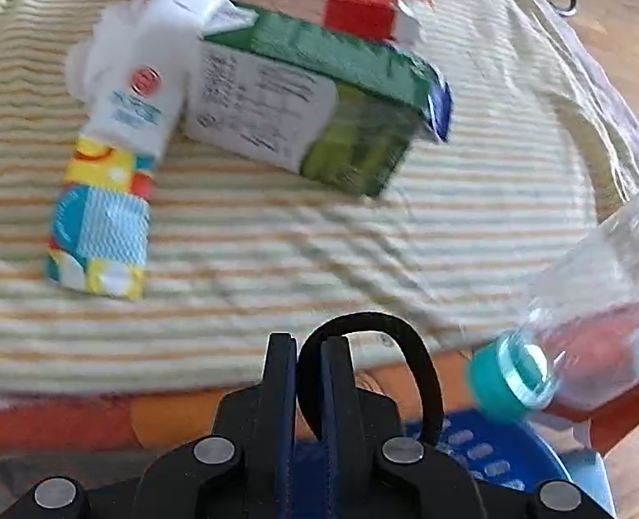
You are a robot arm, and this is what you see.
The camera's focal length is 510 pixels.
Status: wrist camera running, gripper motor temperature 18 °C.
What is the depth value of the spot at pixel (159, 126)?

0.219 m.

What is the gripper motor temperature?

18 °C

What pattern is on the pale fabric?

Stripes

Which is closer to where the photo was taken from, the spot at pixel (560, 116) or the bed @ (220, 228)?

The bed @ (220, 228).

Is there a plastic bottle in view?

Yes, on the right

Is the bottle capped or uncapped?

Capped

